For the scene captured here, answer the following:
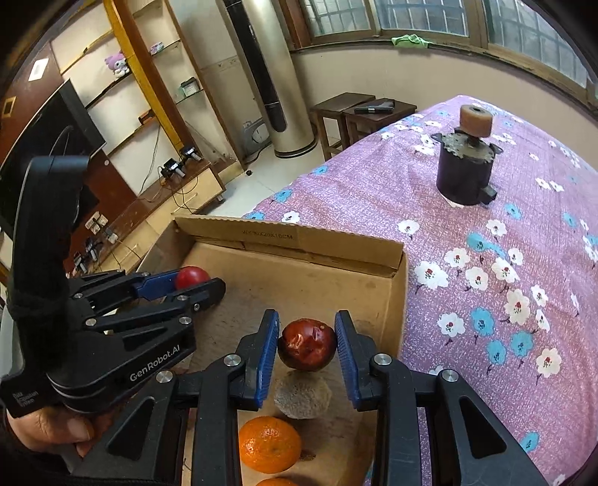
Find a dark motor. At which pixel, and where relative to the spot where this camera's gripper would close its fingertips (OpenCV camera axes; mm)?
(465,175), offset (144, -111, 33)

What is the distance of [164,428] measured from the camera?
0.042 m

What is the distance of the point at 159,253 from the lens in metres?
0.186

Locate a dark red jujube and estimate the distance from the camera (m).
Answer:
[306, 349], 0.101 m

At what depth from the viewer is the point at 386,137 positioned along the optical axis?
25.9cm

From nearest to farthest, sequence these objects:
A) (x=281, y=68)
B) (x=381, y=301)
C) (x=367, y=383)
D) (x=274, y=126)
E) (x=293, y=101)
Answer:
(x=367, y=383), (x=381, y=301), (x=281, y=68), (x=293, y=101), (x=274, y=126)

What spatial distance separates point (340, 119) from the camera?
3.580 feet

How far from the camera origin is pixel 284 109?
145.6 cm

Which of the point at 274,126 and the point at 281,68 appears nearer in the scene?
the point at 281,68

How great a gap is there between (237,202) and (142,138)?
97.7 cm

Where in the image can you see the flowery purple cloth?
(505, 261)

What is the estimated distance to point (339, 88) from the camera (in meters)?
1.303

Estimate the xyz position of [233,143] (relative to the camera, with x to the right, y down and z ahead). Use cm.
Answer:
(-58.2, -93.3, 165.6)

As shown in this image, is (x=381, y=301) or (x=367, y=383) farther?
(x=381, y=301)

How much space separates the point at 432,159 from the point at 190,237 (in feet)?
0.930

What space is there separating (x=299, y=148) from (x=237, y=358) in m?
1.899

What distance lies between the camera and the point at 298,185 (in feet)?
0.774

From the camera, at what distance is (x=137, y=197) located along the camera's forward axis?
1501 millimetres

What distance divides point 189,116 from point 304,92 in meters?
0.956

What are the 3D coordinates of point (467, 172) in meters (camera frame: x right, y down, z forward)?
(0.146, -0.076, 0.159)
